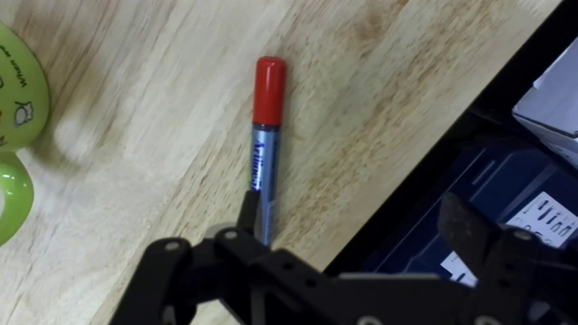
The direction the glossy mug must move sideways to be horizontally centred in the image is right.
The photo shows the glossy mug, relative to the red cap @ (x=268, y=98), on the left.
